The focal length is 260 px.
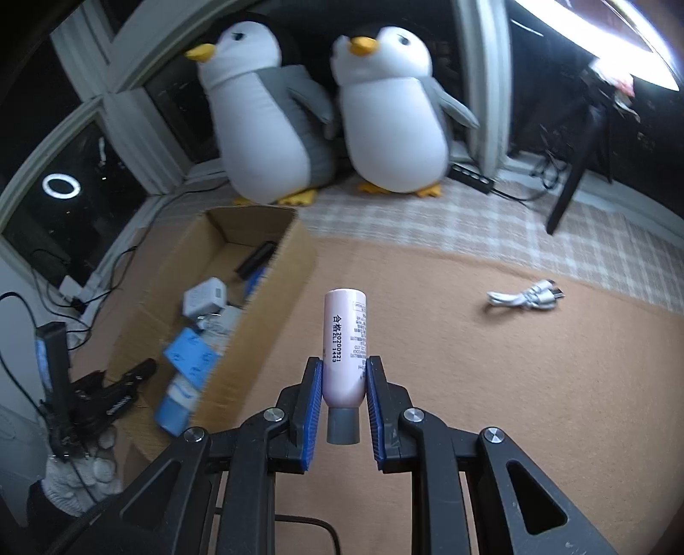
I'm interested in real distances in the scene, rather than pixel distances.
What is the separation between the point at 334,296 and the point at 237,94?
288 mm

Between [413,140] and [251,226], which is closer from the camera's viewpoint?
[413,140]

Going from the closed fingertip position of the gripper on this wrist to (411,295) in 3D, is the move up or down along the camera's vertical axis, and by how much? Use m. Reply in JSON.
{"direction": "up", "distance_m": 0.038}

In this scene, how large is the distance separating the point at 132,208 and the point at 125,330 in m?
0.506

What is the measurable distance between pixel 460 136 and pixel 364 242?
9.16 inches

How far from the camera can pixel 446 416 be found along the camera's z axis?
6.83 inches

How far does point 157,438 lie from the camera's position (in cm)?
18.5

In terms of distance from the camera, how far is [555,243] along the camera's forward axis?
8.62 inches

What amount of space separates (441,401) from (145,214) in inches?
29.44

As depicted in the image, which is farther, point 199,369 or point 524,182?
point 524,182

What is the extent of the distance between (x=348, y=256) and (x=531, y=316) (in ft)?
0.628

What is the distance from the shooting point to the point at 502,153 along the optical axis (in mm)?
268

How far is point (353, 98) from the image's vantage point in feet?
0.719

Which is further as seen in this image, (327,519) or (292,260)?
(292,260)

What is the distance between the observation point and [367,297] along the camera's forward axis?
24.4 cm

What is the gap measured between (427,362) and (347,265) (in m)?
0.127

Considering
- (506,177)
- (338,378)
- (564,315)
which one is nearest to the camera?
(338,378)

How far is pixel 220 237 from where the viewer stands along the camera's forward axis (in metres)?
0.329

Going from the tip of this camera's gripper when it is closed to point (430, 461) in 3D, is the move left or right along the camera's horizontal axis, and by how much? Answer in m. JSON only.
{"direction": "right", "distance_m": 0.022}

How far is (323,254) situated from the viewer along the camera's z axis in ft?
0.936

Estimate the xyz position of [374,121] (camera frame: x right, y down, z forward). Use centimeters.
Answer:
(3.1, -18.0, 22.5)

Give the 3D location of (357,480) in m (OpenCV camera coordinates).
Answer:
(0.010, 0.139, 0.164)

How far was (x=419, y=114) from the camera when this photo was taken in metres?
0.210

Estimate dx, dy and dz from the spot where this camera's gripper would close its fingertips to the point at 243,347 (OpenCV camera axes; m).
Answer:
(-0.081, 0.004, 0.067)

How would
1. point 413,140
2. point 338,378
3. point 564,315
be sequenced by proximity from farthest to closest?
point 413,140 > point 564,315 > point 338,378

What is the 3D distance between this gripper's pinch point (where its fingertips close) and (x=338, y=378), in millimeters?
20

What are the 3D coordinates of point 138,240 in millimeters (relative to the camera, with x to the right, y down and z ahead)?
(-485, -132, 472)
